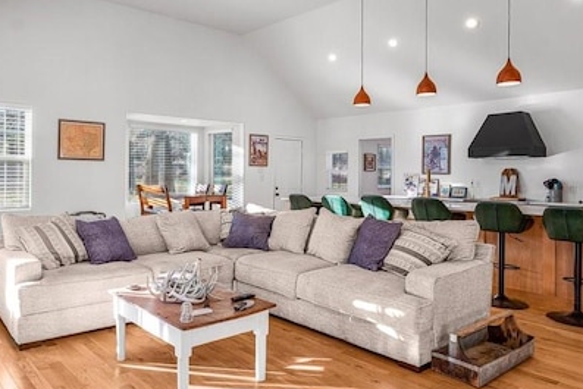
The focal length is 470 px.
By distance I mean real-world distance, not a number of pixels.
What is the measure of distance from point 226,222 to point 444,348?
2.55m

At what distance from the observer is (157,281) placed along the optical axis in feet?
10.1

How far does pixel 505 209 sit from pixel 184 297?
11.3ft

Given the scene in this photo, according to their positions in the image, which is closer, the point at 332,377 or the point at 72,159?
the point at 332,377

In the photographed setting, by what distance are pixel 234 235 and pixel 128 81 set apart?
3.54 metres

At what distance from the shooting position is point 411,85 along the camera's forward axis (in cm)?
792

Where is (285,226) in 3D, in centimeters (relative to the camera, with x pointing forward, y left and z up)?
(464, 7, -32)

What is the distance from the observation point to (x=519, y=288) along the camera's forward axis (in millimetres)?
5454

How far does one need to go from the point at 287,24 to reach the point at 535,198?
465cm

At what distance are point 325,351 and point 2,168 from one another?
4.89 m

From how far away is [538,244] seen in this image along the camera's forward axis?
5.30m

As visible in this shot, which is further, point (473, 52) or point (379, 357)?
point (473, 52)

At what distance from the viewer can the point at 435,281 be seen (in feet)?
10.7

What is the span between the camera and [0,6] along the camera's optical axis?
18.2ft

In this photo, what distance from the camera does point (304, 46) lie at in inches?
315

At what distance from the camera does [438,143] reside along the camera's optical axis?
27.5 ft

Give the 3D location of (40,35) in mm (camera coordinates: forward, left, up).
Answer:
(5895, 3376, 2135)

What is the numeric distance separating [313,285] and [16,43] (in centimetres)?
504

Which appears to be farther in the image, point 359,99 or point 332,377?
point 359,99

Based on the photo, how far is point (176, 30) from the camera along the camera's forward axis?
7.45 m

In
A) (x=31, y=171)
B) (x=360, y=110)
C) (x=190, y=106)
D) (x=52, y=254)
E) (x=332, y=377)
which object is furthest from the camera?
(x=360, y=110)

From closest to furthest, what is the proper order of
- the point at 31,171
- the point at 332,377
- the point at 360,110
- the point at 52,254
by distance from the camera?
the point at 332,377 < the point at 52,254 < the point at 31,171 < the point at 360,110

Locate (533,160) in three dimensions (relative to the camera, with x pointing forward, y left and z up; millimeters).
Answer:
(7369, -3534, 509)
